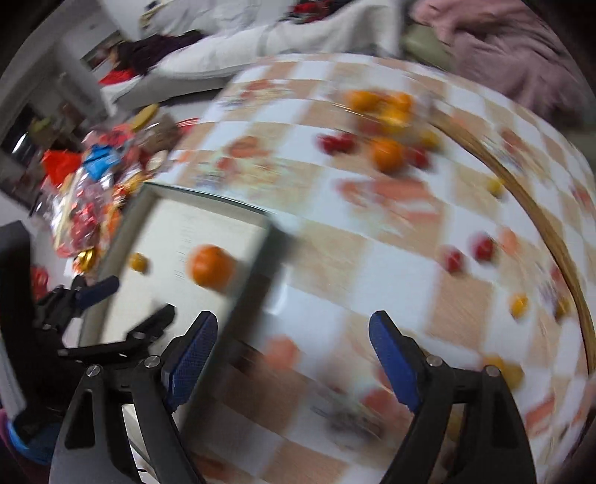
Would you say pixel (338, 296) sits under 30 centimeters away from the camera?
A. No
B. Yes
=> B
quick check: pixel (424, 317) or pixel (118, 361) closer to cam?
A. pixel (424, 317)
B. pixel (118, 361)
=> B
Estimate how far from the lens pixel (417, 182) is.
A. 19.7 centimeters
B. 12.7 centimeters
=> A
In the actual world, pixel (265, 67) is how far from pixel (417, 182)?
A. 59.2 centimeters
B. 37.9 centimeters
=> B
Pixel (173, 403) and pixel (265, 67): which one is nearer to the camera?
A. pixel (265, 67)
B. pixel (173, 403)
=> B
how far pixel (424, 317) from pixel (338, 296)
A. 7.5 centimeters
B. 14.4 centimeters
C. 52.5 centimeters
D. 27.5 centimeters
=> A
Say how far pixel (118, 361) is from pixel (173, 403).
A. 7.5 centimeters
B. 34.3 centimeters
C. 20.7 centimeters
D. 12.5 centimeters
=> A
